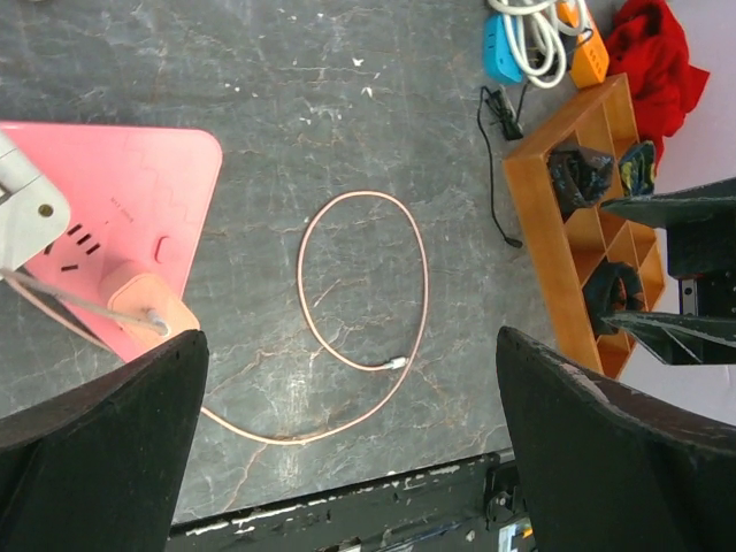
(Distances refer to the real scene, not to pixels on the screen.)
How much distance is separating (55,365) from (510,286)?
454 millimetres

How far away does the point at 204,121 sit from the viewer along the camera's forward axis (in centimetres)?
32.0

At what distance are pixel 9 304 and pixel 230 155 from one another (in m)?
0.157

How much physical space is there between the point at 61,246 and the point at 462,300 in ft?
1.218

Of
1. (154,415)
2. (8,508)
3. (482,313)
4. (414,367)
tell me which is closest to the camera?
(8,508)

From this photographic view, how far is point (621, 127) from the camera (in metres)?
0.689

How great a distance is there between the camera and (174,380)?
119mm

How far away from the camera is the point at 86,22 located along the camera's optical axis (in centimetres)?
27.2

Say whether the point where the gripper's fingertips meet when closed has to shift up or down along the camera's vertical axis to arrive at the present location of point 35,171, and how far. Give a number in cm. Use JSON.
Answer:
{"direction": "up", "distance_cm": 6.6}

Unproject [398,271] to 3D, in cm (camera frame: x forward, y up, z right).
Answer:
(44.7, 0.4, 2.7)

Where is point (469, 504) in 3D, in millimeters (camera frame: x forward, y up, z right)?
(532, -244, 108)

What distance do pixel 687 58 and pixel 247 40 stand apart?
66.2 centimetres

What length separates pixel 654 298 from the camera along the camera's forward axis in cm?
76.4

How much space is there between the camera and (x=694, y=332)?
1.057 feet

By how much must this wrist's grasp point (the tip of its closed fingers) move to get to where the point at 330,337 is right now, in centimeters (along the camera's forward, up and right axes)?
(24.8, -3.0, -2.5)

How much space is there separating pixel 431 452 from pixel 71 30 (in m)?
0.441

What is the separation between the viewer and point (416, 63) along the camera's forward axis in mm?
456

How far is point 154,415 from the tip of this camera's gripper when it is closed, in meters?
0.060

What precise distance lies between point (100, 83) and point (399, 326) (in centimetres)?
29.5

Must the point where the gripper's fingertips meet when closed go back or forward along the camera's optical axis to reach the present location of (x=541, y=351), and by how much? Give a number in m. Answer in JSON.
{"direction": "back", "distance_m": 0.030}

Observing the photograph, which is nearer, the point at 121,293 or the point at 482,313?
the point at 121,293

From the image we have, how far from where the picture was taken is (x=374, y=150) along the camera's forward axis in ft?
1.389

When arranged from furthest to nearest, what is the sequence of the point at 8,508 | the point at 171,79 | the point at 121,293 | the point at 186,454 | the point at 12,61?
the point at 171,79
the point at 12,61
the point at 121,293
the point at 186,454
the point at 8,508

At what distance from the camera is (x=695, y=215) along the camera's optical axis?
361 mm

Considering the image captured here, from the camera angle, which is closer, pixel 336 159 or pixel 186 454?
pixel 186 454

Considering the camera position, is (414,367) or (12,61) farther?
(414,367)

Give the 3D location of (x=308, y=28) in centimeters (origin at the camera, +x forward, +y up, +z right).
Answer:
(37.3, 18.7, -4.5)
